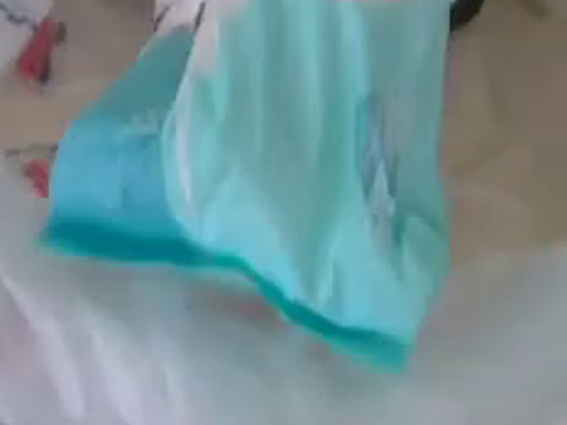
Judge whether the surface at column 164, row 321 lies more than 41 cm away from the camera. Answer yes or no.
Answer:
no
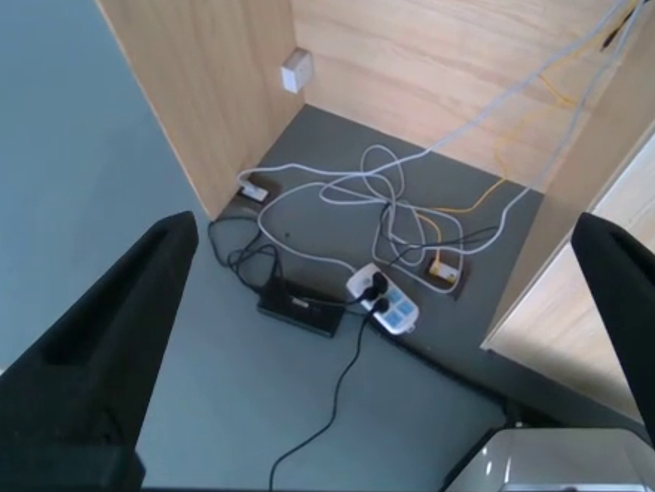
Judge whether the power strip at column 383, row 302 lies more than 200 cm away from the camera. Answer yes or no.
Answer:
no
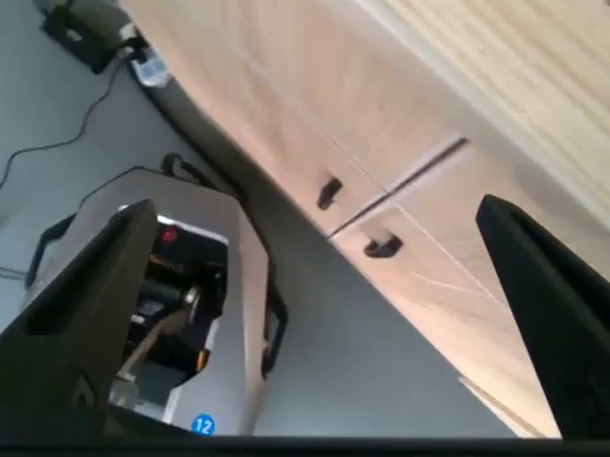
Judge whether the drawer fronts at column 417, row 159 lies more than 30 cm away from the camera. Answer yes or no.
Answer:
no
